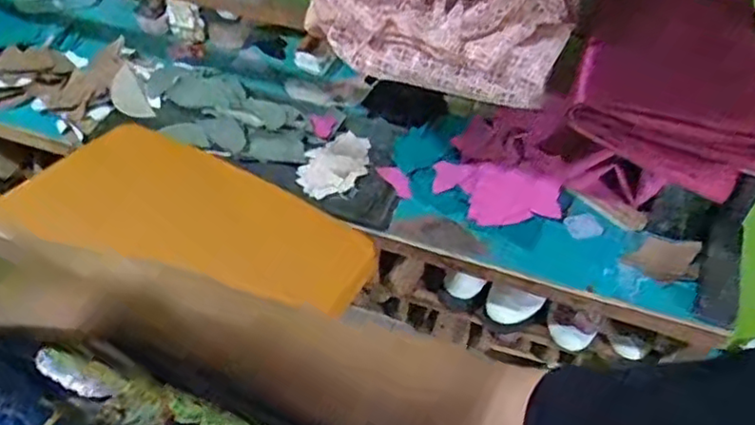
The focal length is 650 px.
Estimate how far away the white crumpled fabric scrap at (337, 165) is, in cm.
108.8
